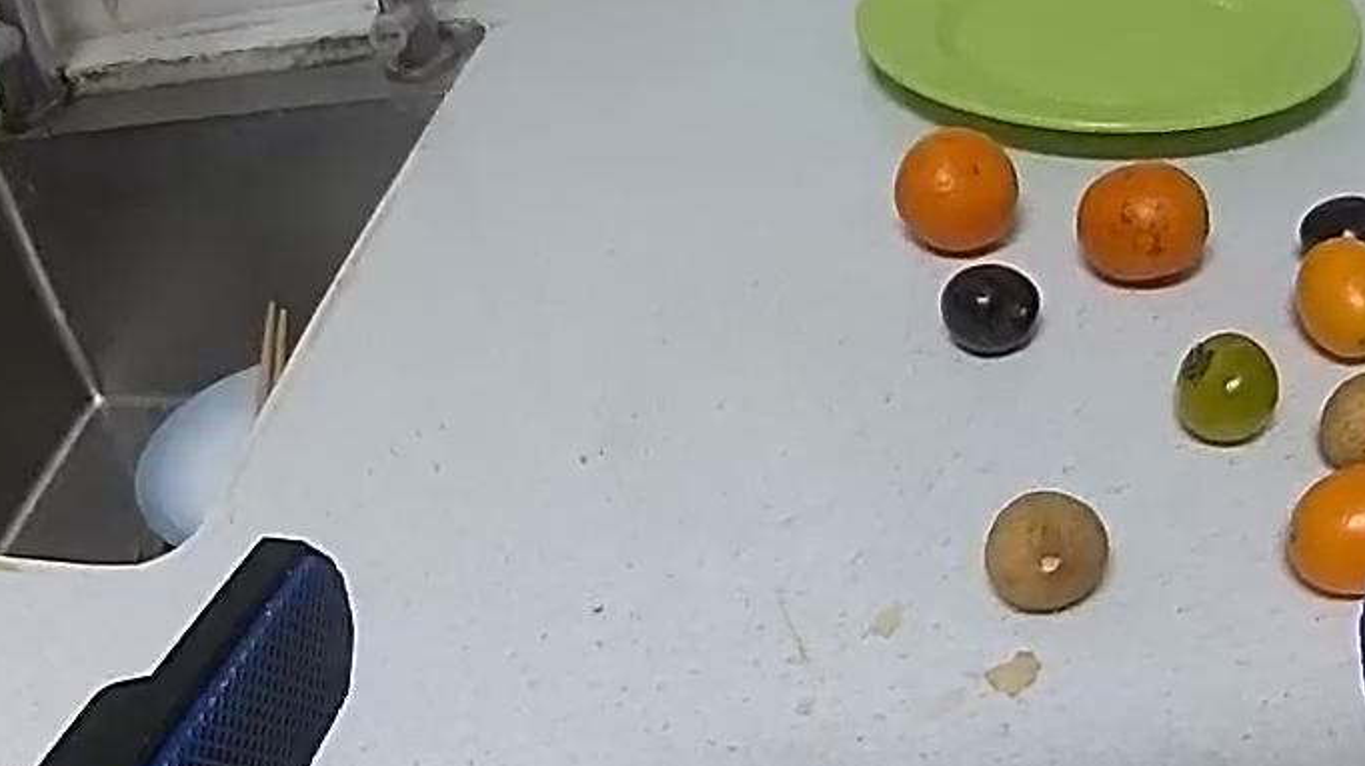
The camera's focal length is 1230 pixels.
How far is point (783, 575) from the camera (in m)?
0.285
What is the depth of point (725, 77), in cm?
52.5
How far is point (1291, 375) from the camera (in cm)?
33.1
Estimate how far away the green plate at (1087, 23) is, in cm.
52.2
